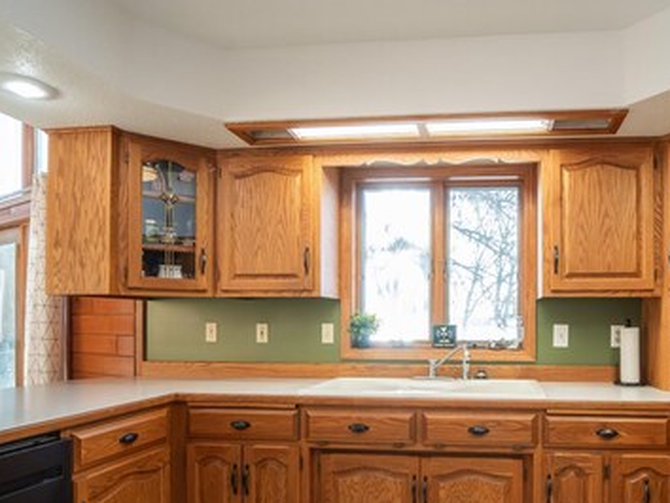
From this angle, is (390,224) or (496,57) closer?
(496,57)

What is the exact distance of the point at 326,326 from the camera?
10.1 feet

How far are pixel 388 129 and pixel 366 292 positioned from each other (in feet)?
3.11

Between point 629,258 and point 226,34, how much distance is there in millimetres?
2112

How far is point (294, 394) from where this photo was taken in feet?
7.96

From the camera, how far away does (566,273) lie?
243cm

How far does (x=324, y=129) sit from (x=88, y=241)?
49.0 inches

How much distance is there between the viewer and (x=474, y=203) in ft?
9.81

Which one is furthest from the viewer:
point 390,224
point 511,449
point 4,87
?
point 390,224

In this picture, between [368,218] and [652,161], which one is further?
[368,218]

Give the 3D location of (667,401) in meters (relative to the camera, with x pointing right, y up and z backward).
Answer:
(1.38, -0.62, -1.95)

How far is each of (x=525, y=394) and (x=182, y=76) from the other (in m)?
2.09

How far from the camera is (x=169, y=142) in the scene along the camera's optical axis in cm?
302

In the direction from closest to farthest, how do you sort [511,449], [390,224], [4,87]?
1. [511,449]
2. [4,87]
3. [390,224]

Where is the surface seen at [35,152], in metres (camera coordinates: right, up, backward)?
(-2.50, 0.80, -5.35)

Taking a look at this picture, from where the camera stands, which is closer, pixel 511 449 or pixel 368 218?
pixel 511 449

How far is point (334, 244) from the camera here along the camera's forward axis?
3.06m

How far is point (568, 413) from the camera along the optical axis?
6.74 feet

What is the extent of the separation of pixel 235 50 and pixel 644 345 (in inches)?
97.5

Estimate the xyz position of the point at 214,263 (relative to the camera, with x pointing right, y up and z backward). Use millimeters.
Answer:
(-599, -86, -2999)

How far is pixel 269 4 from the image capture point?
238 cm

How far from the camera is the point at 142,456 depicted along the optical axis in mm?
2301

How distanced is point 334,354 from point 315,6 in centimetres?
171
